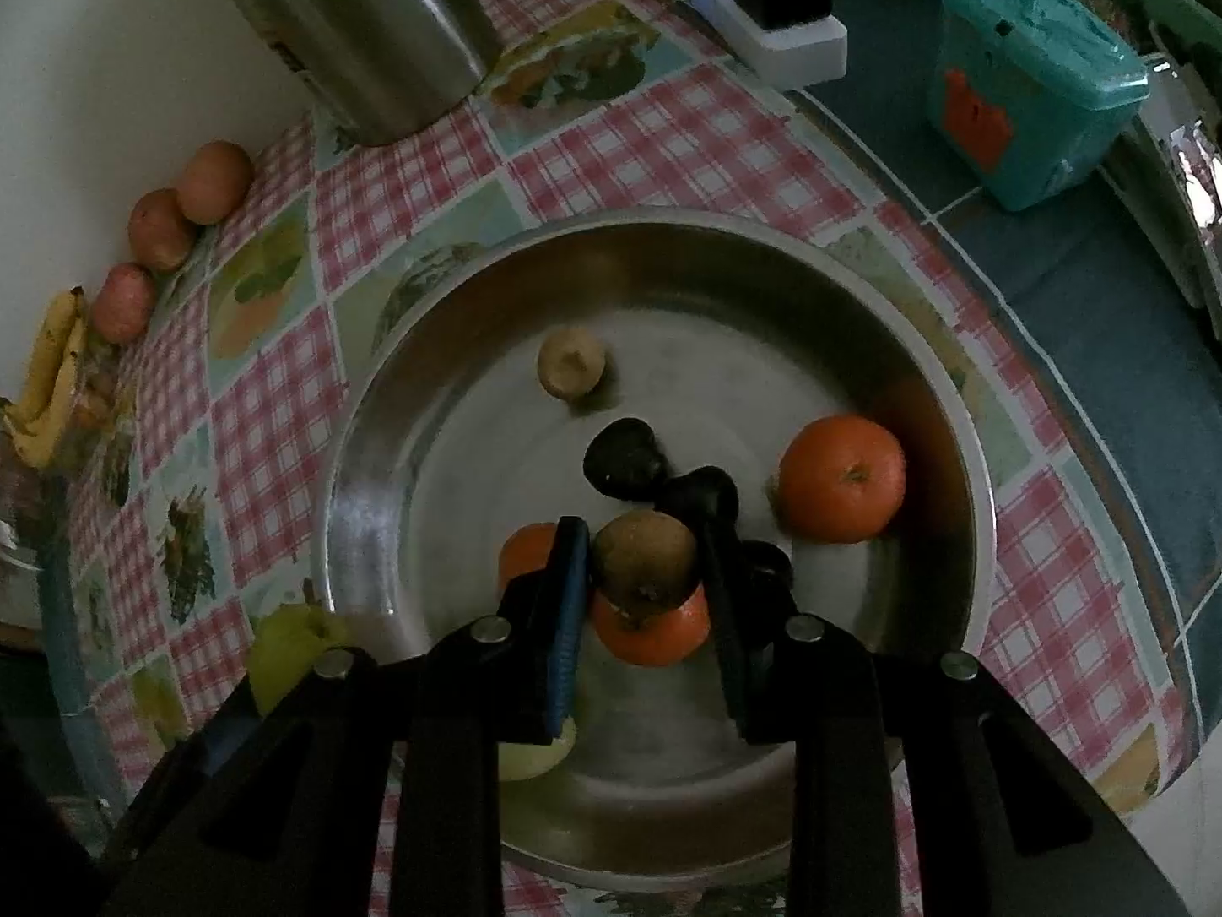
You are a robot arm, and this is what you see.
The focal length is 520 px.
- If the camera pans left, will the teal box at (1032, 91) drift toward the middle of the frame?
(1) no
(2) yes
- (1)
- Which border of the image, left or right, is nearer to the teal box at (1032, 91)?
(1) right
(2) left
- (1)
